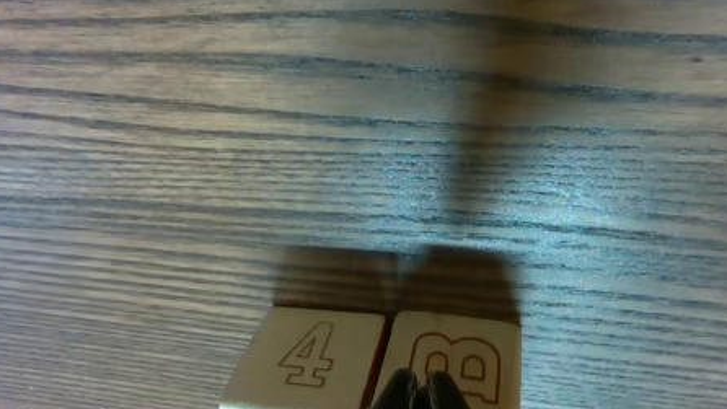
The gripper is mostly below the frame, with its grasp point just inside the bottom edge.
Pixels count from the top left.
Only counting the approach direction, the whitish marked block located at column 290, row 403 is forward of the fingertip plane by 0.9cm.
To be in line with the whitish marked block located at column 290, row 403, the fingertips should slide 2.6cm left.
